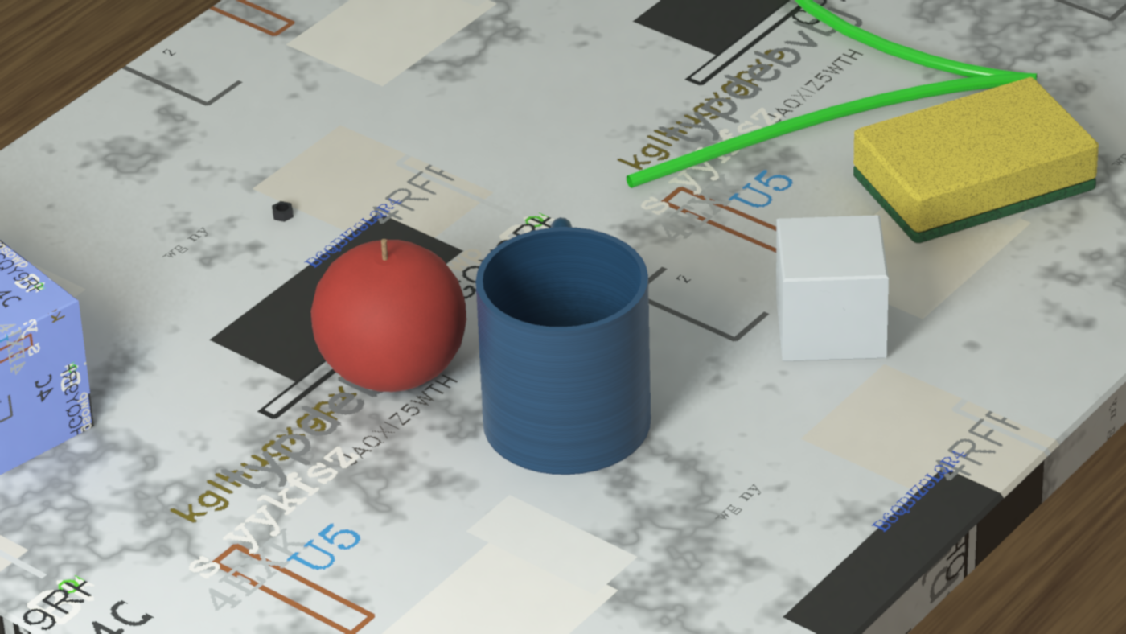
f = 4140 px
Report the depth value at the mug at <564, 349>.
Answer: 1.81 m
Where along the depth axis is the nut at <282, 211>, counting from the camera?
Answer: 2.01 m
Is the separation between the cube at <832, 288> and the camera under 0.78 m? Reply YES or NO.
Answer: NO
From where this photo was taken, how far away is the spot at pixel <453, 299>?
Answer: 1.88 m
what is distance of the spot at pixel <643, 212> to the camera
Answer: 2.01 m
